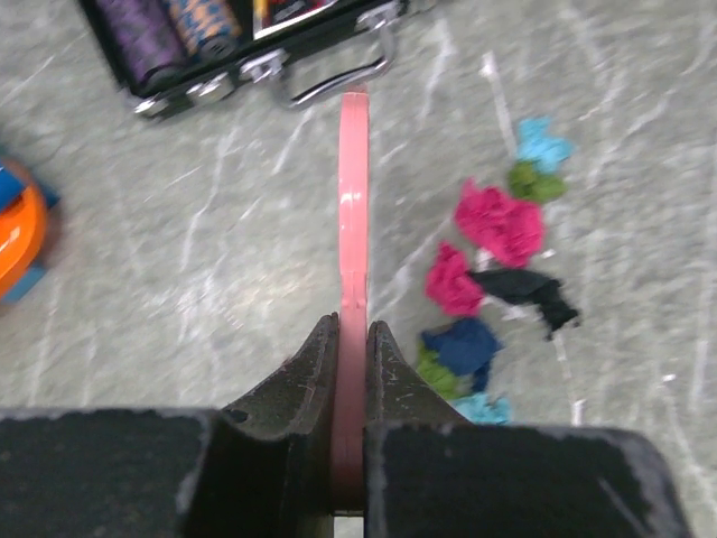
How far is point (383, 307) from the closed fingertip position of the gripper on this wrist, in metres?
0.233

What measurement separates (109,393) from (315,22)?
0.318m

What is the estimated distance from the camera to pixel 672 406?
1.253 ft

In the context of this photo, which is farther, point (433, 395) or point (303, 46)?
point (303, 46)

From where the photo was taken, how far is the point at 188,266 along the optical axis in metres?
0.380

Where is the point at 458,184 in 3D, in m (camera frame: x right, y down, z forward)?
(0.082, -0.069, 0.391)

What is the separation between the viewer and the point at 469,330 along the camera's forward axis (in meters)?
0.362

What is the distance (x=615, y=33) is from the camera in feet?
1.332

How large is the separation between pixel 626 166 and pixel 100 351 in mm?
448

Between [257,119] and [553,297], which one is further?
[257,119]

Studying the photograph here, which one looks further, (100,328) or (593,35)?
(593,35)

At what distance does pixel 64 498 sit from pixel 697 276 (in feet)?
1.544

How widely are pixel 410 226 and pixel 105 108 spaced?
0.258 meters

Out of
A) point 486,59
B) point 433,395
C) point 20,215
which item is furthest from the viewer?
point 486,59

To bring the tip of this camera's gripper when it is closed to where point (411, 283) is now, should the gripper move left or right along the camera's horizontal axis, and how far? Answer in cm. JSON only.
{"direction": "right", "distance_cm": 4.2}

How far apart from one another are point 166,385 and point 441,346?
0.211 meters

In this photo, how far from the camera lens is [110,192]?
38.3 cm

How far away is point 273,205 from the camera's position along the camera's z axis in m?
0.386

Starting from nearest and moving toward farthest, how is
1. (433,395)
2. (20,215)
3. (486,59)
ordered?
(433,395), (20,215), (486,59)

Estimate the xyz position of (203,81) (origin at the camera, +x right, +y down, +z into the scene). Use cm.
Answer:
(-11.1, -13.5, 35.2)

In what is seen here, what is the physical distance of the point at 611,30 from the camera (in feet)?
1.332

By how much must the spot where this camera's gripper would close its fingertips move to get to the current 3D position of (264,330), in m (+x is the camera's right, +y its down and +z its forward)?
(-0.072, 0.029, 0.228)

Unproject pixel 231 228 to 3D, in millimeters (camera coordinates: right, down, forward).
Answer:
(-99, -32, 383)

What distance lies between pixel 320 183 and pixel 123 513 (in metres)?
0.367

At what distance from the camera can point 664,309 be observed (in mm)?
388

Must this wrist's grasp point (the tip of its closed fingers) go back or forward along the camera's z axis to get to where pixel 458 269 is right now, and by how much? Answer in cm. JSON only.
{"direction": "forward", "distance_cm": 21.3}

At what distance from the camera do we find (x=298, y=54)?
379 millimetres
